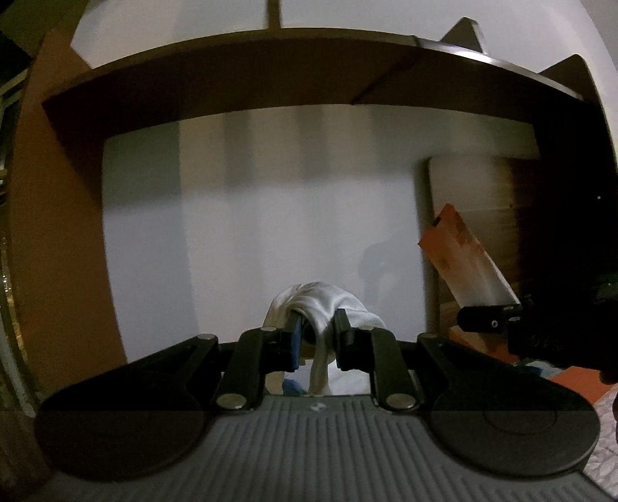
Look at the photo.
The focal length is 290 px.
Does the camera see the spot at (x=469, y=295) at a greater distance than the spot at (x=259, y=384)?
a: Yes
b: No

a: Yes

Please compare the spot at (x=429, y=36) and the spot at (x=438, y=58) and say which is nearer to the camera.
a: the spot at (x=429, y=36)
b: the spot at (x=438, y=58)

b: the spot at (x=438, y=58)

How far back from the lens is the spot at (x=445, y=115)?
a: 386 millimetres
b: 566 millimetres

a: 386 millimetres

